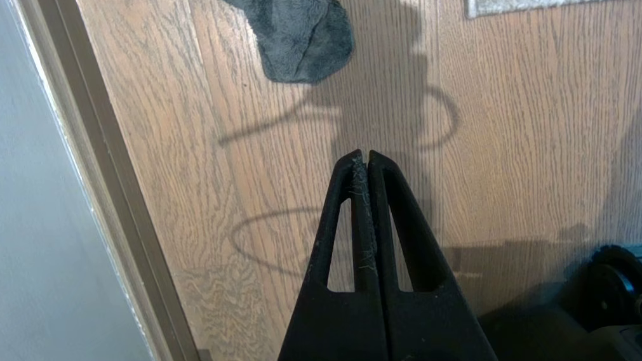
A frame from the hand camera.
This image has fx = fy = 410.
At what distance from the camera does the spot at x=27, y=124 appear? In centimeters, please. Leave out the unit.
37.7

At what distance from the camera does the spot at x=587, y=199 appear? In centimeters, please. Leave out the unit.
50.2

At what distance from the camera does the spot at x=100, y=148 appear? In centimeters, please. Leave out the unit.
45.3

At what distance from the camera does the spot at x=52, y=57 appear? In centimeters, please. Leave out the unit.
40.1

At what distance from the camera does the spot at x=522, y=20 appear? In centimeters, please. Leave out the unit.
42.8

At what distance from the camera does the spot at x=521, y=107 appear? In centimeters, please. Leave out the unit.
46.3

